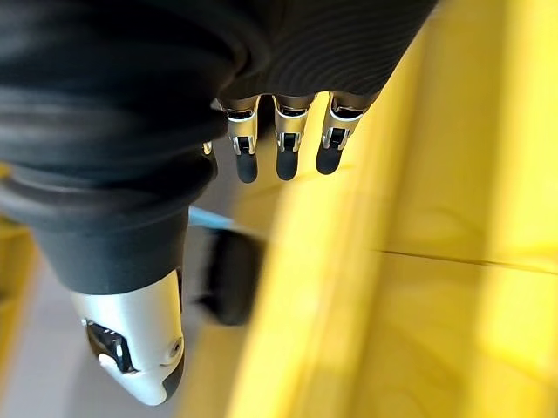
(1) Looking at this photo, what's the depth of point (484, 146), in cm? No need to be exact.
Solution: 49 cm
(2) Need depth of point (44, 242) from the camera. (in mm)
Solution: 75 mm
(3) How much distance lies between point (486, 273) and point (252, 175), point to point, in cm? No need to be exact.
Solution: 44 cm
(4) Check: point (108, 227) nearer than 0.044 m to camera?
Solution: nope
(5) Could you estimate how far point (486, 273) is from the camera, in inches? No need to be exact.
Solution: 17 in
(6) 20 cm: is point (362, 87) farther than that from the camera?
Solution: nope
